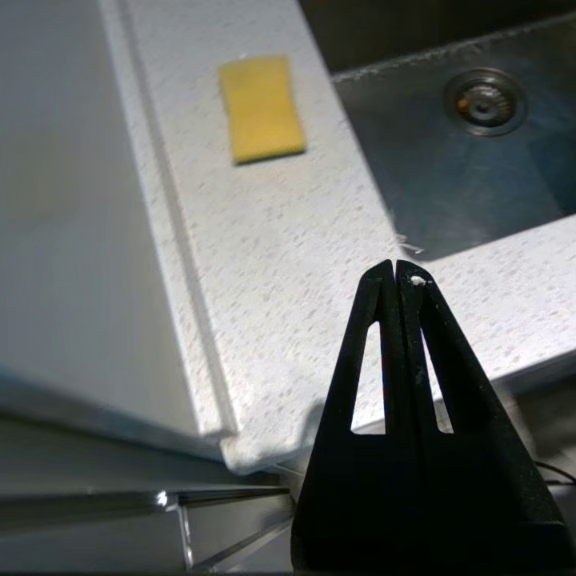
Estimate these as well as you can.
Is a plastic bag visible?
Nope

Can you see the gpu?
Nope

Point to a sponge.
262,108

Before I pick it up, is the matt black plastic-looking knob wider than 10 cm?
No matt black plastic-looking knob visible

